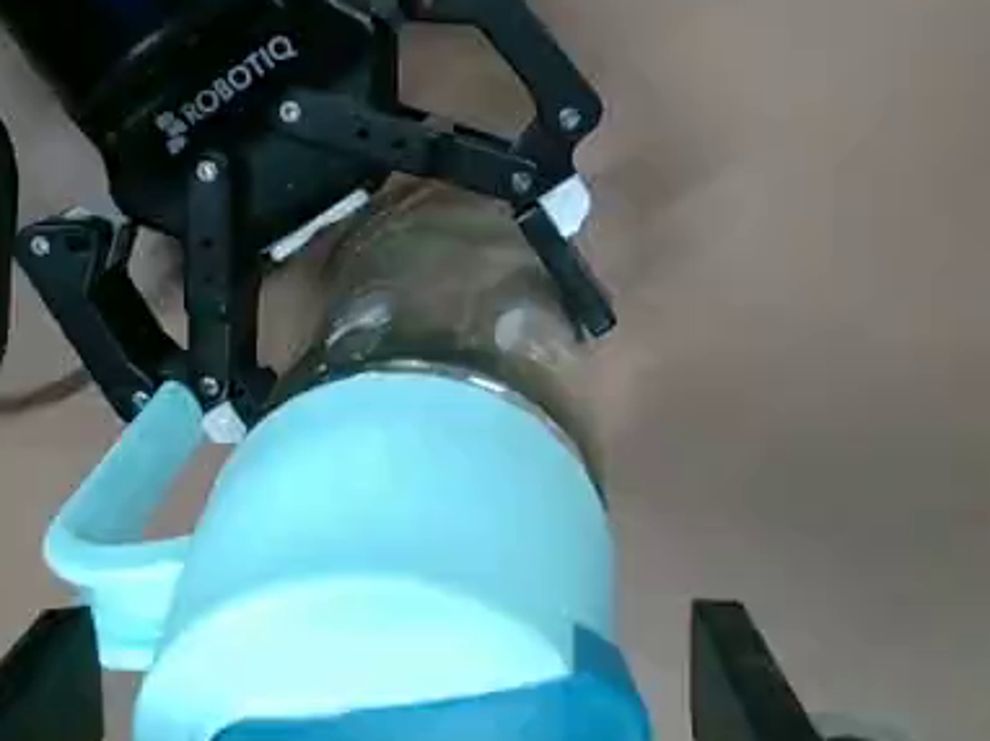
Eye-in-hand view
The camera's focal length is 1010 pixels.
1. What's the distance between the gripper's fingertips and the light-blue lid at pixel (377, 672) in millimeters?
38
